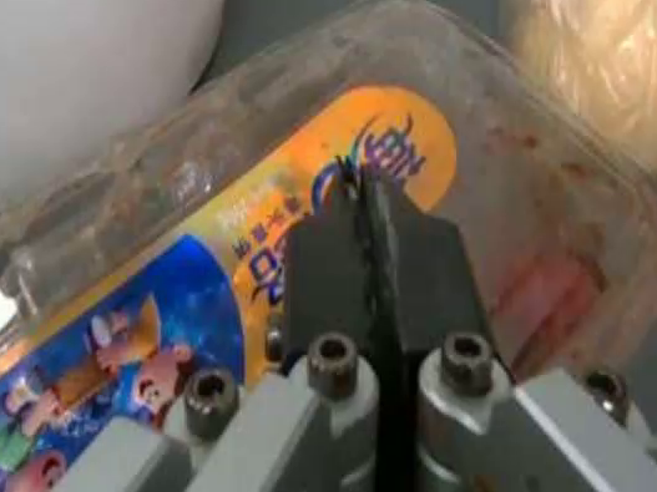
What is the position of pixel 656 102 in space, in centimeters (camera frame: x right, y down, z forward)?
(9.7, -3.2, 18.1)

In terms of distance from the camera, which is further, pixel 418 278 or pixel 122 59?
pixel 122 59

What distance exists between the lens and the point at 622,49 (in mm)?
182

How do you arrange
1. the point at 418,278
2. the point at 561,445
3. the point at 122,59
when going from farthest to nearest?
the point at 122,59, the point at 418,278, the point at 561,445

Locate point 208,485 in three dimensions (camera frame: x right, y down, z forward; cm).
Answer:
(-1.3, 2.0, 6.8)

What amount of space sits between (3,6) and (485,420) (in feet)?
0.443

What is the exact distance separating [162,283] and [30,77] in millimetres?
69

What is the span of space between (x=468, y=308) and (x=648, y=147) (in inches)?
4.38

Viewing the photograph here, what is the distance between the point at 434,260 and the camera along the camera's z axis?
0.112 metres

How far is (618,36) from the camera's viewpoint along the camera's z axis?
0.600 ft

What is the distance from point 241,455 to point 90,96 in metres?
0.138

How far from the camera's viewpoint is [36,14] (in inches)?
6.01

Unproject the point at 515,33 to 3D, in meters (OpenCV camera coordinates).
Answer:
(0.064, -0.056, 0.209)

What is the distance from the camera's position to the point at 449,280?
108 mm

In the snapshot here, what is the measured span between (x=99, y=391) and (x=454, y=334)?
2.79 inches

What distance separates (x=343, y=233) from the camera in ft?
0.396

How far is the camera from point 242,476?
0.226 ft

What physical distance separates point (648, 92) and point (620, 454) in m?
0.136

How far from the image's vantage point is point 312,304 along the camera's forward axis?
10.7 centimetres

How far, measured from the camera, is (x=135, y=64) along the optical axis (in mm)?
187

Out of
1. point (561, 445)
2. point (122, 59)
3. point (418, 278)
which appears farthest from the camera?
point (122, 59)
